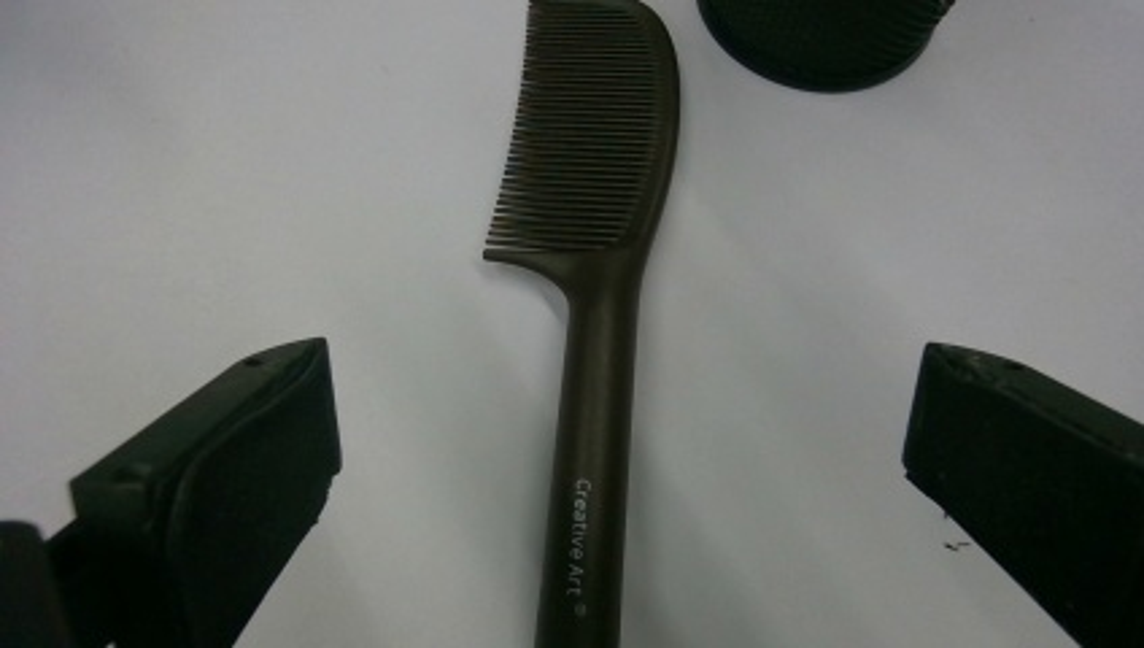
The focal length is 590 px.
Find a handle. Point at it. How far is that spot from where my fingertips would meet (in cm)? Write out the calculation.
Where the fingertips would meet: pixel (617, 357), depth ≈ 11.2 cm
Handle: pixel (581, 587), depth ≈ 12.6 cm
Ahead = object depth - fingertip depth = 12.6 - 11.2 = 1.4 cm
Right of the fingertips ≈ -0.7 cm
Down from the fingertips ≈ 5.1 cm
Distance = sqrt(ahead^2 + right^2 + down^2) = sqrt(1.4^2 + (-0.7)^2 + 5.1^2) = 5.3 cm
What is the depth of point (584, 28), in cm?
19.8
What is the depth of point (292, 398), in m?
0.074
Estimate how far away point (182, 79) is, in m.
0.194
